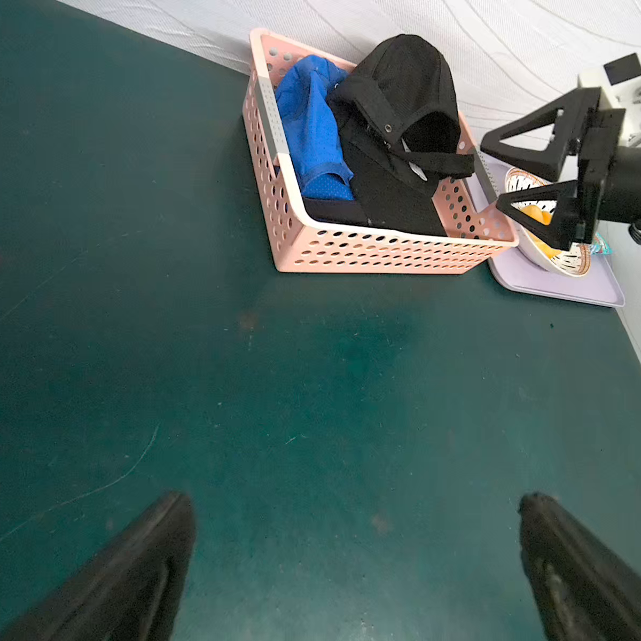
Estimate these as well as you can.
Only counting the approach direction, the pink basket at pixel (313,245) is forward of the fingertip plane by 22.5 cm.
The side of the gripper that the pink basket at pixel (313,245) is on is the left.
